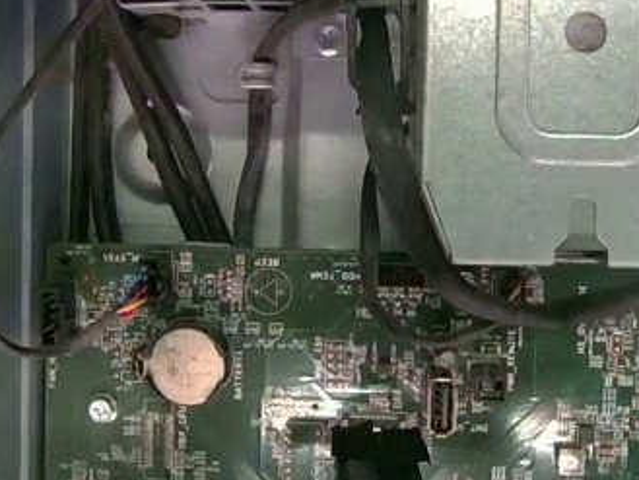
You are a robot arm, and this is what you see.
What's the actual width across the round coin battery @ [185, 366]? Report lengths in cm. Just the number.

2.0

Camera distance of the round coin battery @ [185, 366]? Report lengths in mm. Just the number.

200

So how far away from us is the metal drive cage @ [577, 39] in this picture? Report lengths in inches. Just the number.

4.6

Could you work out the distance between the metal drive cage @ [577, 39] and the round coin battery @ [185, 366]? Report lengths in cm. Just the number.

13.3

